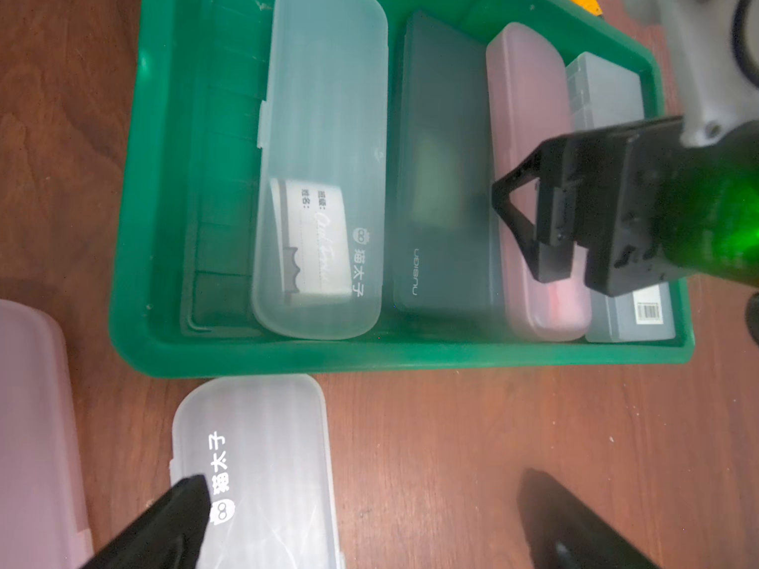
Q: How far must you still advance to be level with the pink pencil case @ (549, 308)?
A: 5.1 inches
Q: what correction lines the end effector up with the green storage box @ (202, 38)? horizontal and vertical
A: 3.7 inches left and 4.9 inches up
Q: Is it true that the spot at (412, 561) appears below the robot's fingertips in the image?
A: yes
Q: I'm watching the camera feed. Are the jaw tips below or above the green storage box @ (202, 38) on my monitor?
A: below
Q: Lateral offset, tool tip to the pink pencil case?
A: 4.7 inches right
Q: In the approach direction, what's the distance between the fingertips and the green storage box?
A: 6.7 inches
